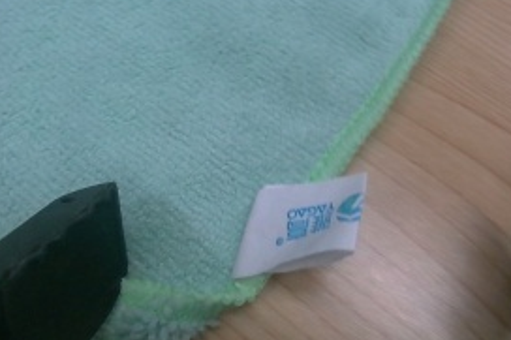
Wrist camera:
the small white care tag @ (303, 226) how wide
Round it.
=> Roughly 3 centimetres.
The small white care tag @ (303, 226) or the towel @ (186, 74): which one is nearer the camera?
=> The small white care tag is closest.
